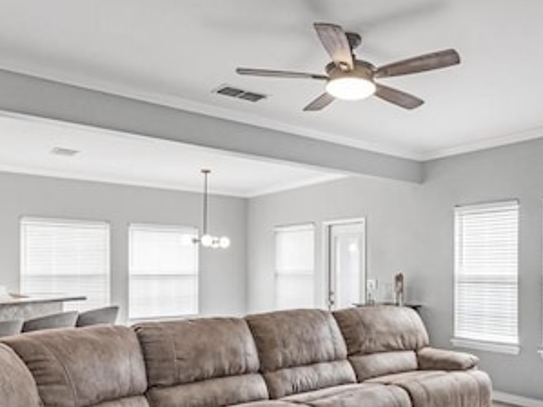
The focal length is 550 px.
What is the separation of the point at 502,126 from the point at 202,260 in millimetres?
5334

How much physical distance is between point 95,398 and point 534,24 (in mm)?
3148

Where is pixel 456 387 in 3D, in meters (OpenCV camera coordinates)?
(1.46, 1.45, 4.00)

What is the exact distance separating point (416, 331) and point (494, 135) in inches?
83.5

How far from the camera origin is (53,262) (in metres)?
7.60

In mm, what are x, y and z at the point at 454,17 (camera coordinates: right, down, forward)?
(1006, -999, 2984)

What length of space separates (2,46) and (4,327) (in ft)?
5.62

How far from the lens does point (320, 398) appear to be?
140 inches

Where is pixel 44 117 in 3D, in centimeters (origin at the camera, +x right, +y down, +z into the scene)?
(-150, -55, 415)

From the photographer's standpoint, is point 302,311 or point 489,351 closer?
point 302,311

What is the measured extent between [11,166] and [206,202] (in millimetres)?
2583

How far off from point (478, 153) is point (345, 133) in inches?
56.8

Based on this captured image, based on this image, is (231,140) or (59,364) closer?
(59,364)

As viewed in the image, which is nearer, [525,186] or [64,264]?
[525,186]

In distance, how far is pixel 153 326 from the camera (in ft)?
11.9

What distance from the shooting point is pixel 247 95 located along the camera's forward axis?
14.7 feet

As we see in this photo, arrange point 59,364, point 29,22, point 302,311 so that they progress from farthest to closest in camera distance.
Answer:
point 302,311 → point 29,22 → point 59,364

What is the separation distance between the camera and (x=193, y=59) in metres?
3.85

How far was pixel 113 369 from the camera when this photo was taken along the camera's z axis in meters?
3.16

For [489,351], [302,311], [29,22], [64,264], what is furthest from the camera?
[64,264]

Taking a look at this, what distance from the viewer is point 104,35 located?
3.58 meters

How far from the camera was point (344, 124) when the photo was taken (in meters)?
5.22

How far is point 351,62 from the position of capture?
118 inches
